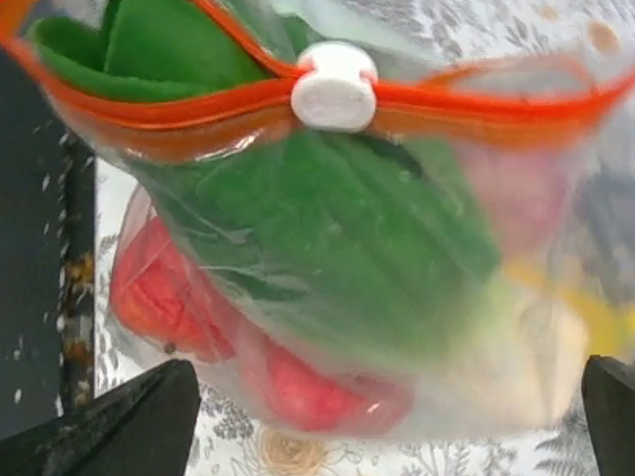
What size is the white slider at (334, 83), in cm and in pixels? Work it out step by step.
Actual span ≈ 1.7 cm
Endpoints: (331, 130), (338, 42)
Apparent span = sqrt((338 - 331)^2 + (130 - 42)^2) = 88 px
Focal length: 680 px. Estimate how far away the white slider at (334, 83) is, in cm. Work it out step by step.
Depth = focal length * actual span / apparent span = 680 * 1.7 / 88 = 13.1 cm
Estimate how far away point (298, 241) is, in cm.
14.6
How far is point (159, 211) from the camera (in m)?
0.149
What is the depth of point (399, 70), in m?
0.141
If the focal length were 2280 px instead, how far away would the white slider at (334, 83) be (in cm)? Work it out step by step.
Depth = focal length * actual span / apparent span = 2280 * 1.7 / 88 = 44.0 cm
